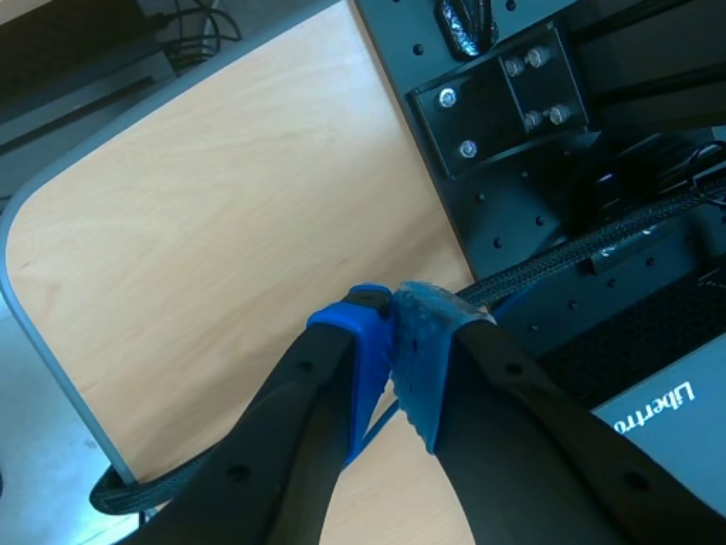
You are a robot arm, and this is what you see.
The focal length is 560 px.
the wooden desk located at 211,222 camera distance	309mm
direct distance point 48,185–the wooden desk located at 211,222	86mm
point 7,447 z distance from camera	1040mm
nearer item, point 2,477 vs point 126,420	point 126,420
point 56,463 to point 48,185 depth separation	777mm
